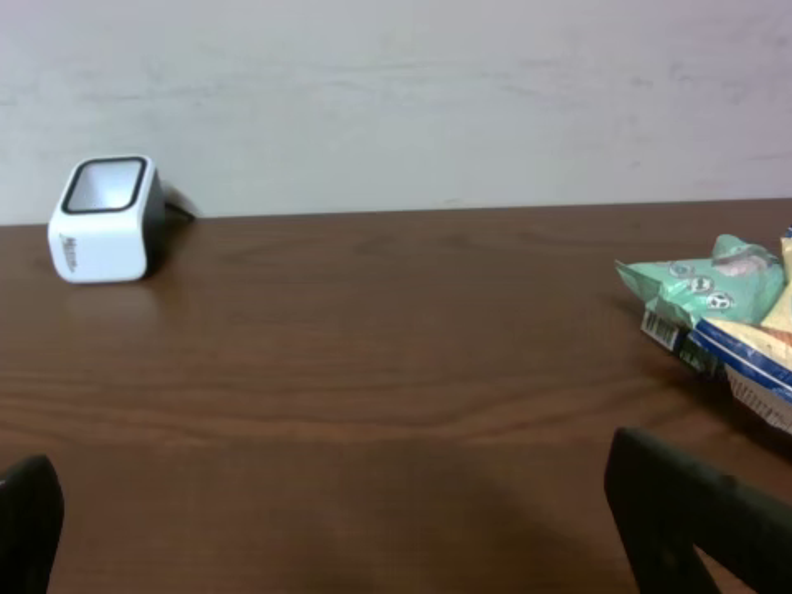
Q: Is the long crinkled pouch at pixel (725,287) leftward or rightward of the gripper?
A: Should be right.
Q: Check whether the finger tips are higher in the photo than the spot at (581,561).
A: Yes.
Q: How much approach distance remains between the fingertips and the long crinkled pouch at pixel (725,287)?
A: About 245 millimetres, forward only.
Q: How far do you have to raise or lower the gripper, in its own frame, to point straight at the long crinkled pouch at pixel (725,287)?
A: It's 68 millimetres down in the gripper's frame.
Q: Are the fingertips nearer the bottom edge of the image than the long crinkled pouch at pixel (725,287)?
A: Yes.
